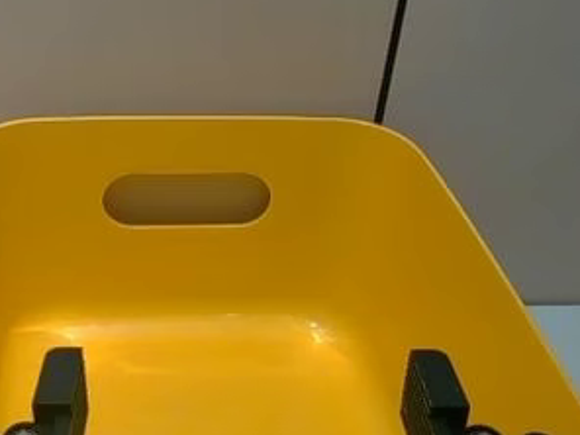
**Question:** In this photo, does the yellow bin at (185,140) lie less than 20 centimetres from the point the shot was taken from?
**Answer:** No

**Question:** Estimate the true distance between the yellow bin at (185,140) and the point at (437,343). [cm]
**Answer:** Looks like 14.3 centimetres.

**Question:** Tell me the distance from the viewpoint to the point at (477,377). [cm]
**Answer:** 29.5 centimetres.

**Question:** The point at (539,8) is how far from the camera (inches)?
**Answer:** Maybe 13.8 inches.

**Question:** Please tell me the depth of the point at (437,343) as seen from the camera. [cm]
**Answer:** Somewhere near 32.5 centimetres.

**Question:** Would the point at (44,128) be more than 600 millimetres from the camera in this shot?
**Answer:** No

